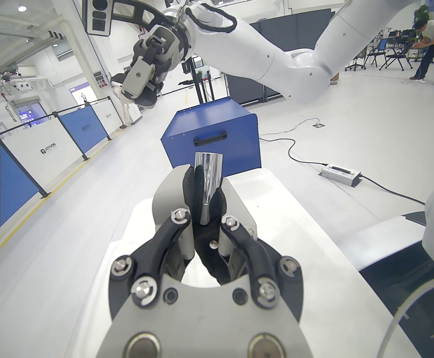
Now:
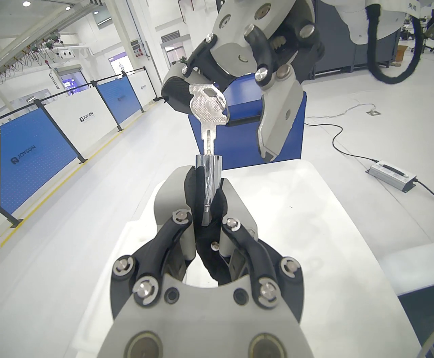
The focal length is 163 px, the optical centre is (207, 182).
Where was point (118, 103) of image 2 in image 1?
[83, 133]
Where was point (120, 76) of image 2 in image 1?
[82, 106]
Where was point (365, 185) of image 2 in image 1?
[319, 185]
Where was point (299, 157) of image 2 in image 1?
[260, 166]
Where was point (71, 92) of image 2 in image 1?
[29, 124]
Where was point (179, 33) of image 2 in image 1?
hidden
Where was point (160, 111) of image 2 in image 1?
[128, 138]
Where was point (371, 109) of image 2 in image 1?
[316, 122]
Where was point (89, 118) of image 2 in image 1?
[51, 149]
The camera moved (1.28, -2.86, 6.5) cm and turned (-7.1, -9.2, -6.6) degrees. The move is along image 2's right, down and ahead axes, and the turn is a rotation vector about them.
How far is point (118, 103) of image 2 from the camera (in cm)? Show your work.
Same point in image 1: (83, 133)
Lens distortion: too large to triangulate
Depth by eye ≈ 405.8 cm
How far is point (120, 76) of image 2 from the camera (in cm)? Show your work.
Same point in image 1: (82, 106)
Lens distortion: too large to triangulate
Depth by eye ≈ 425.2 cm
